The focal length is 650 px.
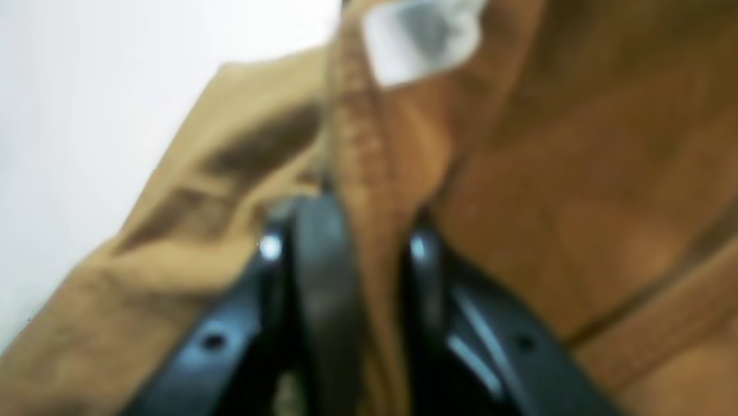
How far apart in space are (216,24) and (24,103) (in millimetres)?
105

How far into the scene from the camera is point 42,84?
0.339 metres

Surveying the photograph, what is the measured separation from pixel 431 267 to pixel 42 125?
281mm

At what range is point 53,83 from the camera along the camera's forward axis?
338mm

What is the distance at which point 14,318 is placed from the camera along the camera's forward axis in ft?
0.822

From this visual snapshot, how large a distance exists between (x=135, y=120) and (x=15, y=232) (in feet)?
0.233

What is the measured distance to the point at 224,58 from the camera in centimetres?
31.0

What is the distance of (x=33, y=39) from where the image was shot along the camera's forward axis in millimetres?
368

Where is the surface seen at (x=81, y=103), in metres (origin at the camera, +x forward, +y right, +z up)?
(0.320, -0.137, 0.048)

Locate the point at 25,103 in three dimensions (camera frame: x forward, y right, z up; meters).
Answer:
(0.333, -0.171, 0.050)

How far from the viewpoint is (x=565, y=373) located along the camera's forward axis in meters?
0.075

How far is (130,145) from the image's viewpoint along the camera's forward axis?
0.954 feet

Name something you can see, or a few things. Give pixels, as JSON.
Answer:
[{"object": "small white label", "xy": [443, 10]}]

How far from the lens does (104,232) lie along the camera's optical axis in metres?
0.262
